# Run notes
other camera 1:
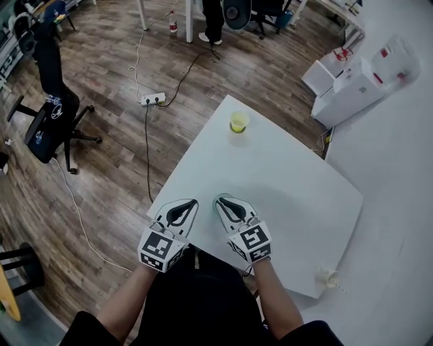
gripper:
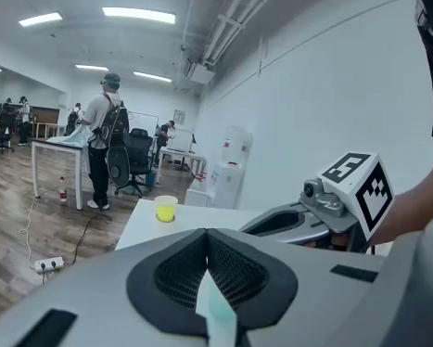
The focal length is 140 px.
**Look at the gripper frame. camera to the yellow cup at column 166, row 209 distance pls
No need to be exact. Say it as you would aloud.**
Forty-three centimetres

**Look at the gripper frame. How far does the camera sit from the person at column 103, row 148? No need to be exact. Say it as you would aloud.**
One hundred twenty-seven centimetres

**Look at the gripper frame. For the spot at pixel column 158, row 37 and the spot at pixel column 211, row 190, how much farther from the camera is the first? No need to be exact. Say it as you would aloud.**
Sixty-two centimetres

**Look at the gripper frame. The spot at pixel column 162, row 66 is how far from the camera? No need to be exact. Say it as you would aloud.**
Three hundred seventy-two centimetres

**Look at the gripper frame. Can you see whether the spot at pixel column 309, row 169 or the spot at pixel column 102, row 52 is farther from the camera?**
The spot at pixel column 102, row 52

